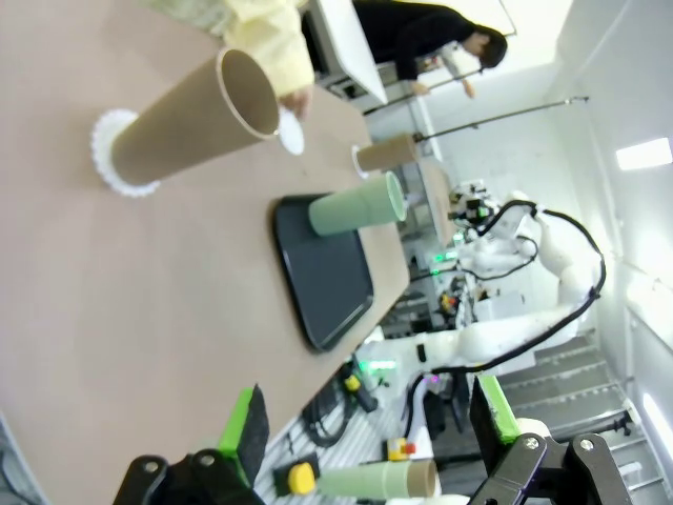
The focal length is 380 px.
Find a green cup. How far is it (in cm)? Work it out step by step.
Position in the image: (372, 204)
Opposite edges: (309, 213), (403, 194)
Span in the image = sqrt((403 - 309)^2 + (213 - 194)^2) = 96 px
Actual span: about 17.3 cm
Distance = focal length * actual span / span in the image = 380 * 17.3 / 96 = 68.5 cm
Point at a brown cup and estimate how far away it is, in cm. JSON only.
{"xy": [221, 110], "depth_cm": 26.3}
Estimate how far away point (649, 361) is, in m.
2.903
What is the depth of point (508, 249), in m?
2.407
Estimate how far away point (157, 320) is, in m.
0.344
